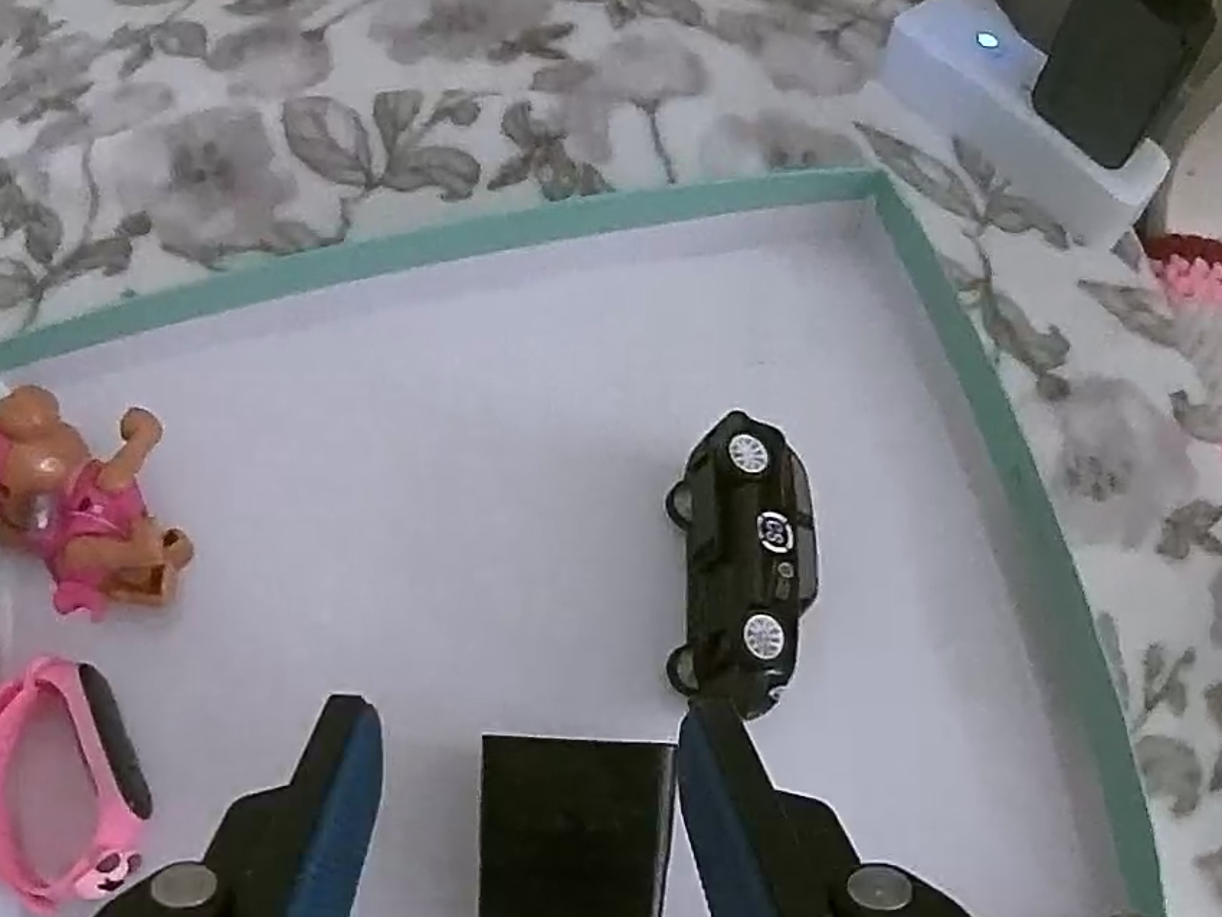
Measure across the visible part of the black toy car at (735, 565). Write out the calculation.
Actual size ≈ 3.2 cm
Opposite edges: (686, 566), (817, 565)
Size in pixels = √((817 − 686)² + (566 − 565)²) = 131 px
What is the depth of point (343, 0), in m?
0.342
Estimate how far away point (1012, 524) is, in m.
0.213
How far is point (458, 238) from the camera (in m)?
0.246
